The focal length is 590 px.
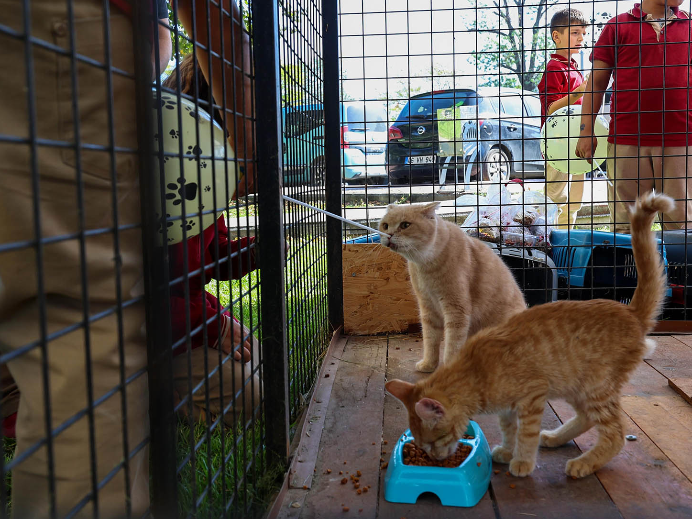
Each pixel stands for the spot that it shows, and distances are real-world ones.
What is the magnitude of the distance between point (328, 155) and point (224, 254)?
1586 millimetres

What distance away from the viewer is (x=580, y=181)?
14.1 ft

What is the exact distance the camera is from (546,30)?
12.2 feet

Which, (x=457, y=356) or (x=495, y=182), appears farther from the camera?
(x=495, y=182)

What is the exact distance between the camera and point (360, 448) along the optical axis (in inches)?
86.2

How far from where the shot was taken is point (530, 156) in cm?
766

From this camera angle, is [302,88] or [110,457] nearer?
[110,457]

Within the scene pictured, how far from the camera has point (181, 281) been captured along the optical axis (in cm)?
115

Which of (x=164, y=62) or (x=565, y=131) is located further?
(x=565, y=131)

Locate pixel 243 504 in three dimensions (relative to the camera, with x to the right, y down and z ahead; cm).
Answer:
(-27, 65, 160)

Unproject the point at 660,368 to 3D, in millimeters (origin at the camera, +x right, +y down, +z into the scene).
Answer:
(1556, 536, 2901)

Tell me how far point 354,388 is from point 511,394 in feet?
3.07

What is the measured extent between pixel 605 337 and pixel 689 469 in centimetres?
49

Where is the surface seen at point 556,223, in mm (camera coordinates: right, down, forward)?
(1659, -283, 4605)

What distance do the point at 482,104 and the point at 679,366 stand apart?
4.12 m

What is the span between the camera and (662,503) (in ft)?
5.76

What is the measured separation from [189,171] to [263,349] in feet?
2.37

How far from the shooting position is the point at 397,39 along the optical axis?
11.8 feet

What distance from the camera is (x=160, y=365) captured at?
99 centimetres

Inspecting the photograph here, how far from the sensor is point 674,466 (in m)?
1.97

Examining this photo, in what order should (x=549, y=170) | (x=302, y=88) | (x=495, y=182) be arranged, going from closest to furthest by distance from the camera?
(x=302, y=88)
(x=495, y=182)
(x=549, y=170)

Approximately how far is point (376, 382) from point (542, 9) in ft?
15.3

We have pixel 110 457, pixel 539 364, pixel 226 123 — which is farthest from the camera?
pixel 539 364
